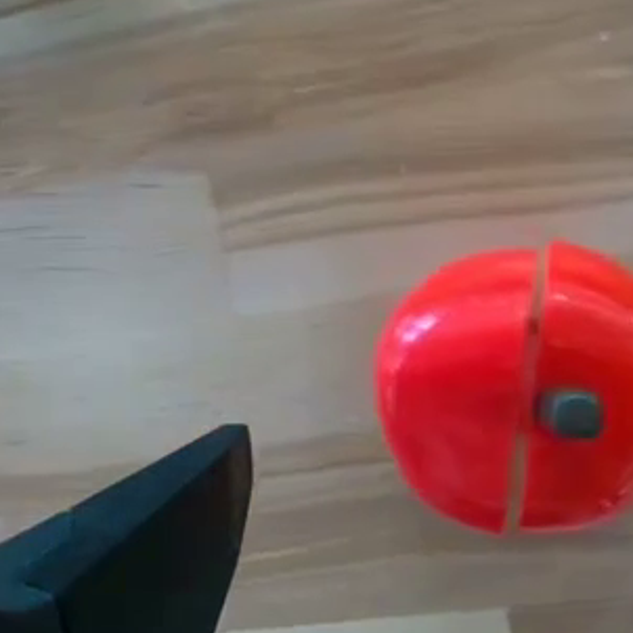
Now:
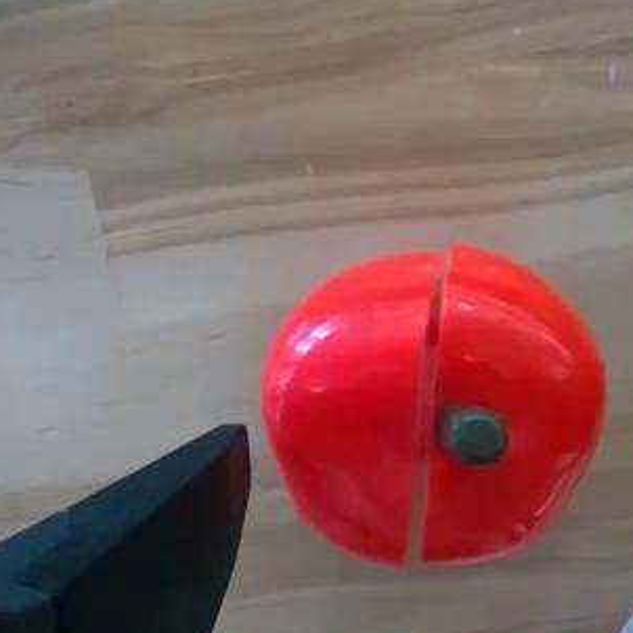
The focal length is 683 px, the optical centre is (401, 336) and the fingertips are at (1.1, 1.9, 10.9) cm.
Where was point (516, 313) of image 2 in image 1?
[608, 303]
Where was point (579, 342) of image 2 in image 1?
out of view
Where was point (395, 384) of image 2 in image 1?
[494, 367]
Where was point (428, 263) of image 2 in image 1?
[526, 259]
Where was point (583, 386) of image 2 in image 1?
out of view
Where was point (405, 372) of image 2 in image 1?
[503, 355]
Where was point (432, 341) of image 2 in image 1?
[532, 331]
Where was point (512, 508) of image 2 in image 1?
[606, 479]
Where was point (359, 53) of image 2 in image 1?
[456, 61]
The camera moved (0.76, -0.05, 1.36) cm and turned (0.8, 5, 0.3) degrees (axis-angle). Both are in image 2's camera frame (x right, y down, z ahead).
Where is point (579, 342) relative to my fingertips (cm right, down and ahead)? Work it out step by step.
Same point in image 1: out of view, so can't triangulate
Depth ≈ 10.8 cm
Right of the camera = (x − centre x) × depth / focal length = (579 − 401) × 10.8 / 683 = 2.8 cm
Down from the camera = (y − centre y) × depth / focal length = (342 − 336) × 10.8 / 683 = 0.1 cm
From the fingertips = (right, down, depth) − fingertips = (2.8, 0.1, 10.8) − (1.1, 1.9, 10.9) = (1.7, -1.8, -0.1) cm
Would the fingertips close on that exact spot? maybe
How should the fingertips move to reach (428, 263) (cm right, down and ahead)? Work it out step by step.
Same point in image 1: (526, 259)
Lens distortion: small
Without the rotation = (526, 259) rotated by (-0.8, -5, -0.3) degrees = (465, 269)
Shift in x = 465 − 428 = 37 px
Pixels from centre = 465 − 401 = 64 px
Depth = (focal length × move right − pixels from centre × move ahead) / shift = (683 × 0.76 − 64 × 1.36) / 37 = (519.08 − 87.04) / 37 = 432.04 / 37 = 11.7 cm
Right of the camera = (x − centre x) × depth / focal length = (428 − 401) × 11.7 / 683 = 0.5 cm
Down from the camera = (y − centre y) × depth / focal length = (263 − 336) × 11.7 / 683 = -1.3 cm
From the fingertips = (right, down, depth) − fingertips = (0.5, -1.3, 11.7) − (1.1, 1.9, 10.9) = (-0.6, -3.2, 0.8) cm
Would the fingertips close on that exact spot? no
